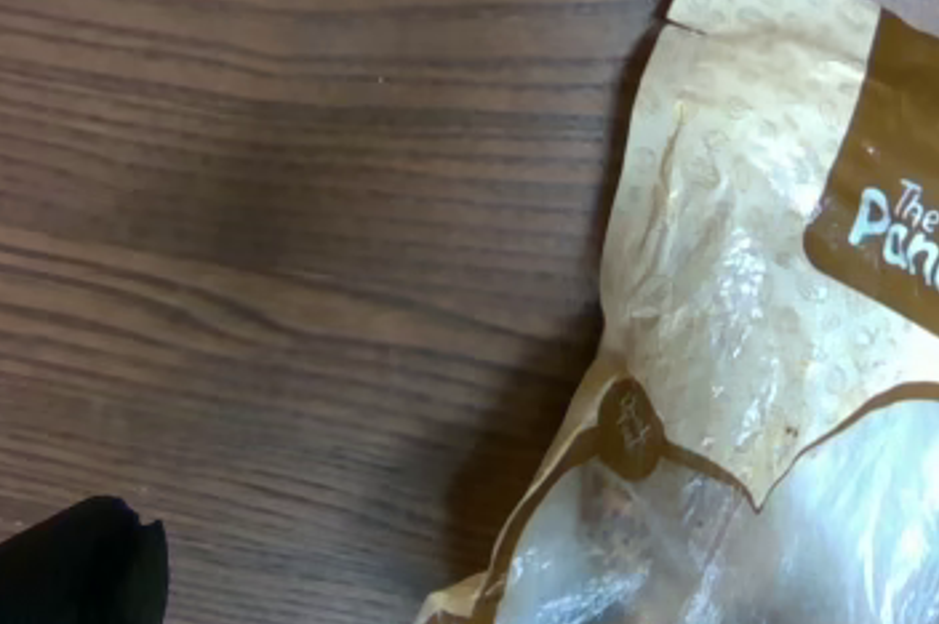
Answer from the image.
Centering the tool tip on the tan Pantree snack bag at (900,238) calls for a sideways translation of 7.1 cm to the right.
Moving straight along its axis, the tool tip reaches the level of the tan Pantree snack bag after 9.4 cm.
